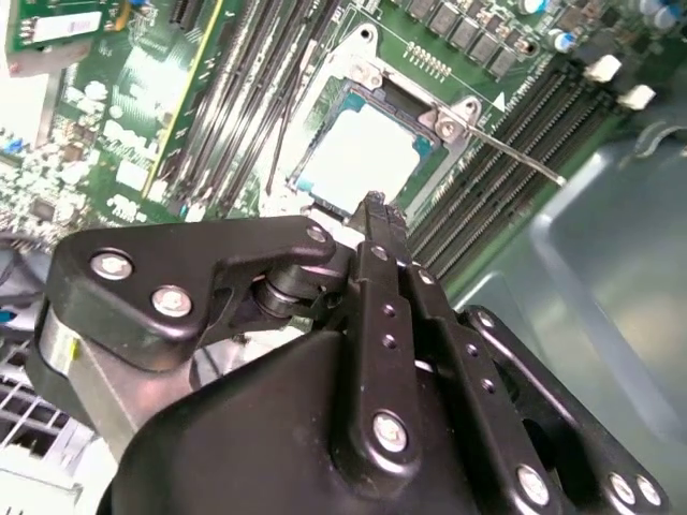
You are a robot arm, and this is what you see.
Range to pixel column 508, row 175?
0.206m

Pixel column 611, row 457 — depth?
0.086m

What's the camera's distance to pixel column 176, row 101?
0.194m

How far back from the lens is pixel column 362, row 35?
0.176m

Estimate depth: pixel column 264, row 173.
0.210m

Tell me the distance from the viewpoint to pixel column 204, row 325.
0.071m

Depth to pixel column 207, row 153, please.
0.203m

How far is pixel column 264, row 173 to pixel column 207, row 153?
0.028m

